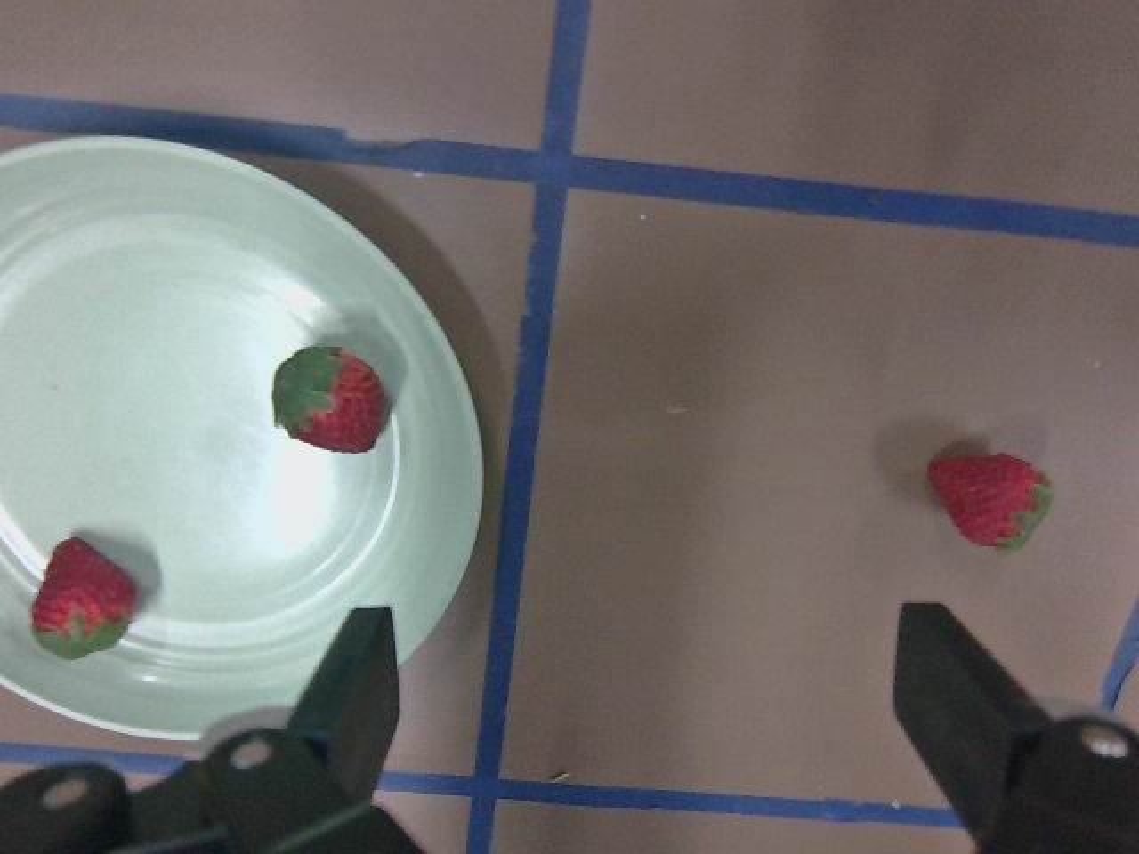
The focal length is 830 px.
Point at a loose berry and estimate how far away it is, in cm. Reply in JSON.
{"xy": [992, 497], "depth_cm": 26.8}
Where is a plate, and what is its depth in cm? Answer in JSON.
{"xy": [162, 285], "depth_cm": 25.5}
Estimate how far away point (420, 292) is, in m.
0.27
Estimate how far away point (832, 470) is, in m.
0.29
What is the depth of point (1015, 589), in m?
0.31
